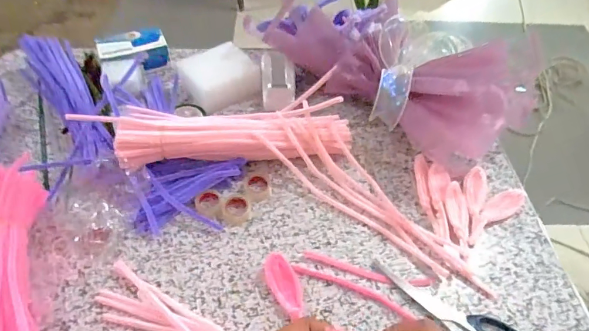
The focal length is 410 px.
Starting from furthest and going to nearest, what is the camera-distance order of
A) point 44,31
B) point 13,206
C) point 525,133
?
point 44,31 → point 525,133 → point 13,206

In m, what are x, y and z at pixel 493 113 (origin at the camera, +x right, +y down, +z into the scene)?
(0.238, -0.062, 0.487)

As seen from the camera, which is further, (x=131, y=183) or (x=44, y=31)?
(x=44, y=31)

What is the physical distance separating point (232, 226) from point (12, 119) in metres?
0.377

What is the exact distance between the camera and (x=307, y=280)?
457 mm

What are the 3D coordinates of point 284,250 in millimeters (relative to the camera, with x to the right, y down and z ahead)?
(-11, 101, 480)

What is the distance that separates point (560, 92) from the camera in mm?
1749

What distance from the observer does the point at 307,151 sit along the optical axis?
1.762ft

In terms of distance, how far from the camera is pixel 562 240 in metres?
1.288

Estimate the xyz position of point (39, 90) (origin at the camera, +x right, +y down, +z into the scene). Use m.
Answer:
(-0.398, -0.117, 0.634)

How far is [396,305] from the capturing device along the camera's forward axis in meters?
0.442

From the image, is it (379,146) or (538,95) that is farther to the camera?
(538,95)

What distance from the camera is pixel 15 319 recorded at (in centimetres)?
38.4

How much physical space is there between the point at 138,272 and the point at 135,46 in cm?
38.2

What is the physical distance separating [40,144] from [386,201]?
1.575ft

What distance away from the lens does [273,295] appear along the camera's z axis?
43.9cm

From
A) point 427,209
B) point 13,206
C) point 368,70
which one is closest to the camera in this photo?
point 13,206

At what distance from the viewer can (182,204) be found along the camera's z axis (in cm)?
50.1

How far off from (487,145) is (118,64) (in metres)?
0.533

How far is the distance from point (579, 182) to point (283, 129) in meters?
1.809

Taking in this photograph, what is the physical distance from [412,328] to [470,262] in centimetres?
19.6

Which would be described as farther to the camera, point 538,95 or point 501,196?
point 538,95

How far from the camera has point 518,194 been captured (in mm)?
547
